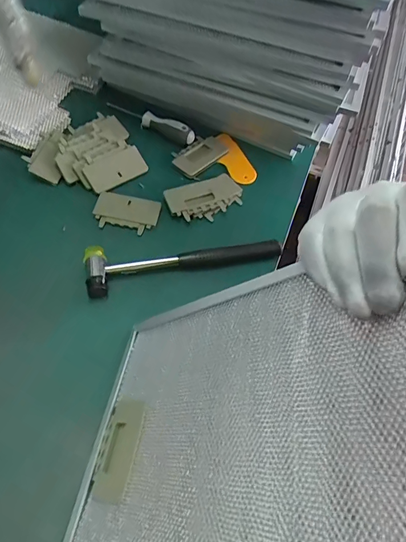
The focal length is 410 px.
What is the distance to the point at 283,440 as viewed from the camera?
253 millimetres

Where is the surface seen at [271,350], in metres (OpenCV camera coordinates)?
(0.049, 0.057, 0.290)

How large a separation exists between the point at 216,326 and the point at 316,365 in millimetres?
109

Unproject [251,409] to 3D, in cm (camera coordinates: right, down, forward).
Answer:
(3.4, 9.6, 28.1)

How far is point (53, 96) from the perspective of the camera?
633 mm

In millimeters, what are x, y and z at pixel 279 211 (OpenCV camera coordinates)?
(148, -114, 782)

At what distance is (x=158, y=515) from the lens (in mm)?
304

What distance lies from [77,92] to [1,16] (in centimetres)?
15.8

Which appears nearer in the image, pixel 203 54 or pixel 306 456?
pixel 306 456

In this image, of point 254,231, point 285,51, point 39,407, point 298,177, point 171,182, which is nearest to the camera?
point 39,407

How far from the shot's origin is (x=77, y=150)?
56.4cm

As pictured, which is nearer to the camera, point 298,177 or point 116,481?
point 116,481

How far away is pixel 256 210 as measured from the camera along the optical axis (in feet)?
2.613

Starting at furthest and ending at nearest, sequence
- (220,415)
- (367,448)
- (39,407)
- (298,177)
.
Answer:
1. (298,177)
2. (39,407)
3. (220,415)
4. (367,448)

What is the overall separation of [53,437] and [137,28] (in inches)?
19.14

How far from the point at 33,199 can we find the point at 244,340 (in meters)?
0.375

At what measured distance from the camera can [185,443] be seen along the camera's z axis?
320 millimetres

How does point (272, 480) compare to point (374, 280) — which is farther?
point (272, 480)

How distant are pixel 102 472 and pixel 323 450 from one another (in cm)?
22.5

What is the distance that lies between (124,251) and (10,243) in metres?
0.147

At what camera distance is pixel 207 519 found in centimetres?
27.0

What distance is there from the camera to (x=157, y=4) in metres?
0.461

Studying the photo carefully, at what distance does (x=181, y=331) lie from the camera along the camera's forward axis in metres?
0.382
